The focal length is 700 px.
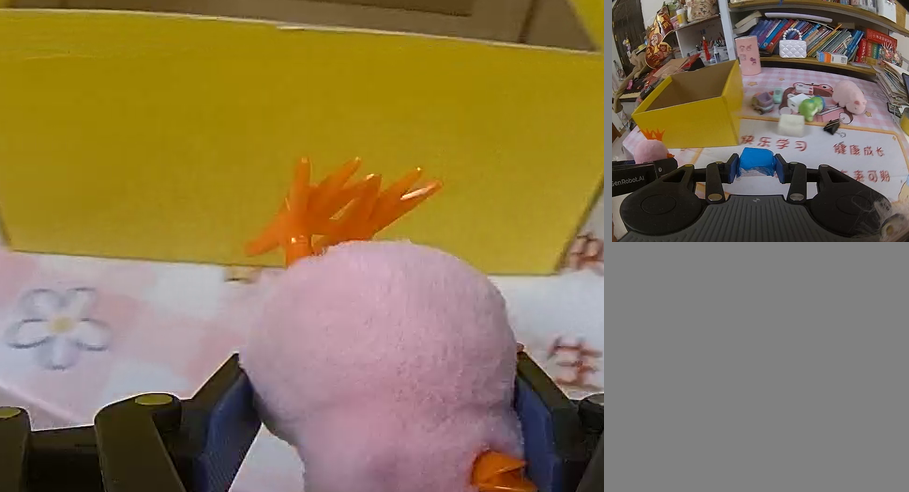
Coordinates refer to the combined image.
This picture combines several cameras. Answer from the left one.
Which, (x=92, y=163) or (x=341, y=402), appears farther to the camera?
(x=92, y=163)

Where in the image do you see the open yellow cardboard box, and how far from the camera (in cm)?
(288, 132), 22.9 cm

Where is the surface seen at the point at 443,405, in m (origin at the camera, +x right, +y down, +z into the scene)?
(0.023, 0.026, 0.112)

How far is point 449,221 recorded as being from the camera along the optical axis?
266 millimetres

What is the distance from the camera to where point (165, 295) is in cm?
27.4

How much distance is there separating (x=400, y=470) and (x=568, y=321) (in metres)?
0.198

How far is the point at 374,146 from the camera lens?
0.235 metres

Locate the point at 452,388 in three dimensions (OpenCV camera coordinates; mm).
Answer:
(24, 24, 112)

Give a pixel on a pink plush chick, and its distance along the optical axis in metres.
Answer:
[382, 377], 0.112 metres

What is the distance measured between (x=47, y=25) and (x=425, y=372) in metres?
0.155

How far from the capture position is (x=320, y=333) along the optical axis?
116 mm

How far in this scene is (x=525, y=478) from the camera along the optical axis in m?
0.108

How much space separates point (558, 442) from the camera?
9.9cm

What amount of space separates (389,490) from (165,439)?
37 mm

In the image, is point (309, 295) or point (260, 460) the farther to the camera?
point (260, 460)

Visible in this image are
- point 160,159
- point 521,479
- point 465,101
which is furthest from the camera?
point 160,159

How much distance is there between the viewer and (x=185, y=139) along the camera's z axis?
23.2 cm

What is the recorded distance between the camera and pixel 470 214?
262 millimetres

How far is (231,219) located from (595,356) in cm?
15.8
